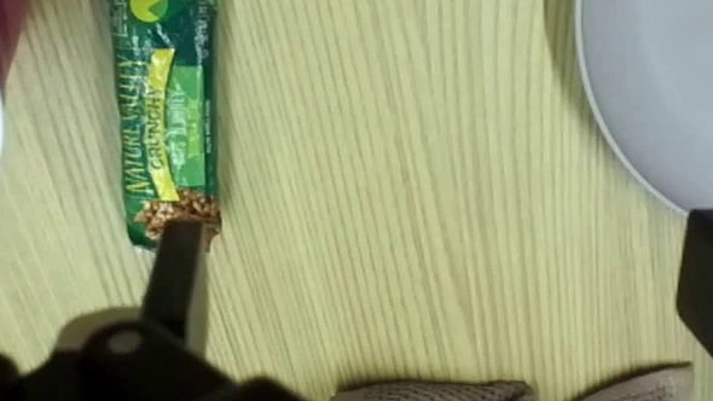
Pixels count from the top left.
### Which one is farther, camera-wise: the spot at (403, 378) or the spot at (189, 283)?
the spot at (403, 378)

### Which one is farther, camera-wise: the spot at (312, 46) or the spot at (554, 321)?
the spot at (554, 321)

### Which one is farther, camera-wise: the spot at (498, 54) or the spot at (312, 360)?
the spot at (312, 360)

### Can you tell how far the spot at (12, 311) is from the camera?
411 millimeters

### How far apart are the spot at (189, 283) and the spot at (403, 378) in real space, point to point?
340 millimeters

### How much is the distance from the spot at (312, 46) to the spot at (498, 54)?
80 millimeters

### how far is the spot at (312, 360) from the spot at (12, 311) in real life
148 millimeters

